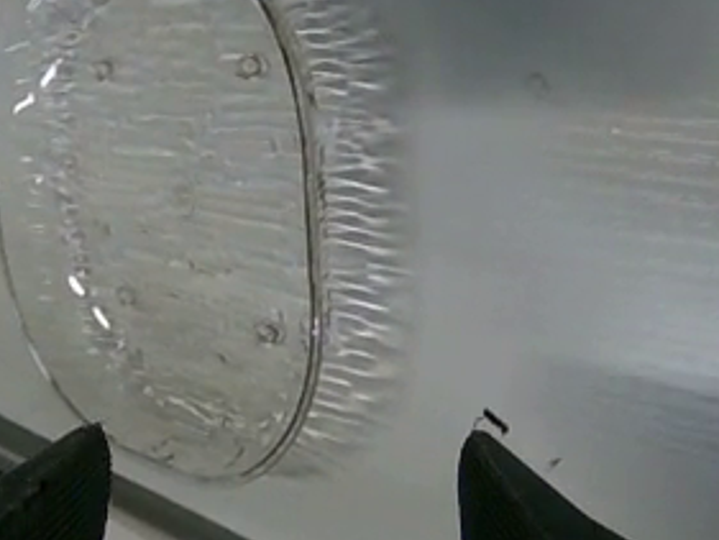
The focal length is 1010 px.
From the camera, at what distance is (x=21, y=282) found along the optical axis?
13.67 inches

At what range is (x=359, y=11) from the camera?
0.216 meters

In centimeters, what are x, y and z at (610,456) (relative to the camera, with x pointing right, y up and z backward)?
(4.8, -3.6, -19.2)

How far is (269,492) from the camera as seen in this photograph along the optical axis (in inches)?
10.63

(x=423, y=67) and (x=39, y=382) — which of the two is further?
(x=39, y=382)

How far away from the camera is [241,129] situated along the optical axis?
24.9cm

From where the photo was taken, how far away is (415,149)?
0.212m

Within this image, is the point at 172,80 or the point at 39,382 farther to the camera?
the point at 39,382

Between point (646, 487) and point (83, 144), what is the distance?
0.637 feet

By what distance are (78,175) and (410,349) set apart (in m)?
0.137

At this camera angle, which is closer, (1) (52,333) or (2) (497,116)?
(2) (497,116)

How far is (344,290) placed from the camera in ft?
0.771

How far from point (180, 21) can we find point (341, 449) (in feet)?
0.379

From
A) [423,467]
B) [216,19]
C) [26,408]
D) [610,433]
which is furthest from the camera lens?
[26,408]

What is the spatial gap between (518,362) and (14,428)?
0.244 m

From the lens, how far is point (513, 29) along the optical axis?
0.626ft

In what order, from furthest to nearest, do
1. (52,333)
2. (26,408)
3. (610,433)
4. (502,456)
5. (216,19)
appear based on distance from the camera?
(26,408)
(52,333)
(216,19)
(610,433)
(502,456)

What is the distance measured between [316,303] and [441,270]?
41mm

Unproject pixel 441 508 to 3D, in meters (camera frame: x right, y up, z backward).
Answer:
(0.018, -0.054, -0.226)

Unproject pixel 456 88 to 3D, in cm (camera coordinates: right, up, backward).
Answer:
(1.9, 3.6, -20.2)

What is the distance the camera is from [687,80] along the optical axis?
0.554 ft

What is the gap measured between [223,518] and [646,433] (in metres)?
0.144

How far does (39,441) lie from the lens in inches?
14.34
